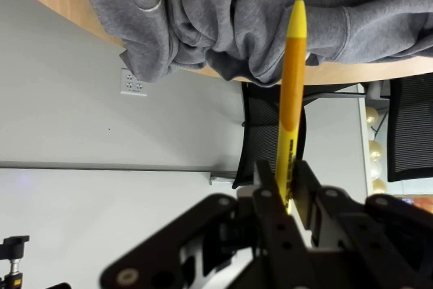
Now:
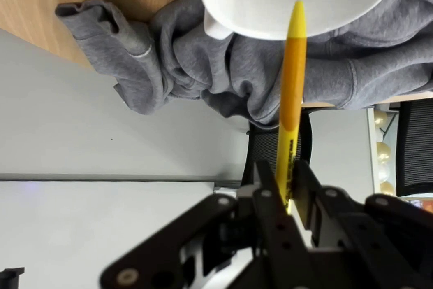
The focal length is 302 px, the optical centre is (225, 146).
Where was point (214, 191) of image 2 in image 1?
[210, 182]
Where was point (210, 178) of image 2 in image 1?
[206, 168]
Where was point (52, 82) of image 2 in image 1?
[49, 71]
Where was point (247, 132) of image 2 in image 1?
[243, 124]
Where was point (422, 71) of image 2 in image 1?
[409, 33]
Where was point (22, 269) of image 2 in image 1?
[27, 237]
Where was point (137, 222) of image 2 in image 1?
[134, 212]
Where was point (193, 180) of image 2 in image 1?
[190, 170]
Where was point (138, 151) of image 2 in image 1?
[135, 141]
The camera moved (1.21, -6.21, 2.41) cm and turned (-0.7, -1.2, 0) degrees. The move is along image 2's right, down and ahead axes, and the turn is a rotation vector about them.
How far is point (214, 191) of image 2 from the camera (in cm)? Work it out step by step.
In image 1: (210, 182)
Lens distortion: small
Corrected for the turn = (210, 182) rotated by (0.7, 1.2, 0) degrees = (216, 178)
Parallax in y = 178 − 191 = -13 px
Pixels from centre = 178 − 146 = 32 px
Depth = (focal length × move down − pixels from centre × move ahead) ÷ parallax = (302 × (-6.21) − 32 × 2.41) ÷ (-13) = (-1875.42 − 77.12) ÷ (-13) = -1952.54 ÷ (-13) = 150.2 cm
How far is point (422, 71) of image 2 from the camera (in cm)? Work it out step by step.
In image 1: (409, 33)
Lens distortion: small
Corrected for the turn = (409, 33) rotated by (0.7, 1.2, 0) degrees = (419, 27)
Parallax in y = 27 − 71 = -44 px
Pixels from centre = 27 − 146 = -119 px
Depth = (focal length × move down − pixels from centre × move ahead) ÷ parallax = (302 × (-6.21) − (-119) × 2.41) ÷ (-44) = (-1875.42 − (-286.79)) ÷ (-44) = -1588.63 ÷ (-44) = 36.1 cm
